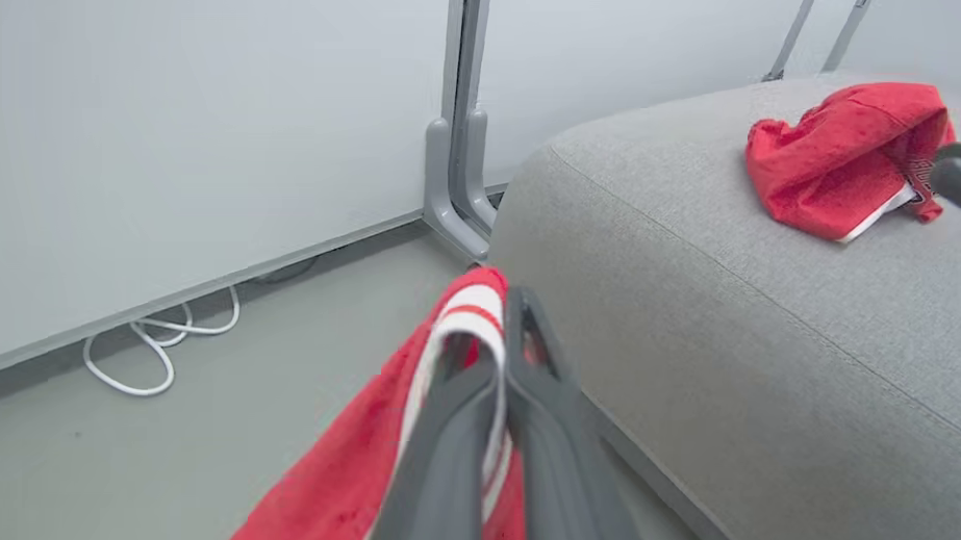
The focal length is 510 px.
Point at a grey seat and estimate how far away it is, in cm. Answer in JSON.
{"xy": [844, 393], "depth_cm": 36.2}
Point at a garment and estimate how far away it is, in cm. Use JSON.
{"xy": [840, 166], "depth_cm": 44.1}
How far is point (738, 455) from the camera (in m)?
0.430
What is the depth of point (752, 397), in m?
0.408
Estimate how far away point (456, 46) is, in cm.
74.3
